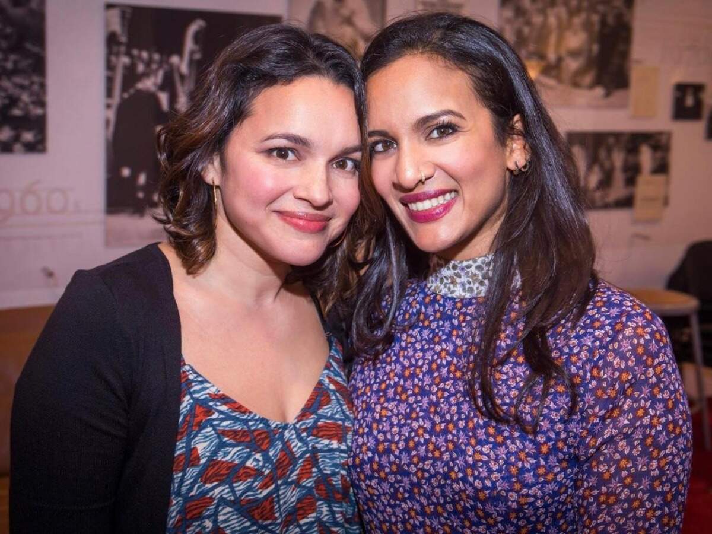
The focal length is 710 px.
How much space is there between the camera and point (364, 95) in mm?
1686

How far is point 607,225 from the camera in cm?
465

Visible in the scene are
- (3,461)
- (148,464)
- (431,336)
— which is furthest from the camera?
(3,461)

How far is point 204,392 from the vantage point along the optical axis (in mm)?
1531

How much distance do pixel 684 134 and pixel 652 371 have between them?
4.11 meters

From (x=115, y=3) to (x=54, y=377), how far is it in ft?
7.24

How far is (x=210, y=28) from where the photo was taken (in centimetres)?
329

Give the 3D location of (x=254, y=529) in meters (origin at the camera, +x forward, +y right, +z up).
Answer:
(1.56, -0.22, -0.57)

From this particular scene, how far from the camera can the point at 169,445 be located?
4.78ft

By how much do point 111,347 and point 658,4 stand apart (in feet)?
14.6

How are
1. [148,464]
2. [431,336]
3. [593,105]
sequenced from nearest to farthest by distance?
[148,464] < [431,336] < [593,105]

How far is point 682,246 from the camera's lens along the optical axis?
16.6 ft

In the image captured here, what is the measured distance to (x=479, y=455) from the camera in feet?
4.85

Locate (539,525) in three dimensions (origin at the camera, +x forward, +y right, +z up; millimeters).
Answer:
(1459, 374, -529)

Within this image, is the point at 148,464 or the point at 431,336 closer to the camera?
the point at 148,464

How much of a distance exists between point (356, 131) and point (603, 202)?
3.42 meters

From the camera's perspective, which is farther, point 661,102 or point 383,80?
point 661,102

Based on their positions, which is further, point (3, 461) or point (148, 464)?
point (3, 461)

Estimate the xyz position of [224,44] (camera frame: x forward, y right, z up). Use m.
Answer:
(3.33, -0.61, 1.04)

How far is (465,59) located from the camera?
162 cm

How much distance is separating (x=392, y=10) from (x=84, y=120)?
5.30 feet

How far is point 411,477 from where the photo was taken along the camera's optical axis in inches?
61.6

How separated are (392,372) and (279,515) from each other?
41cm
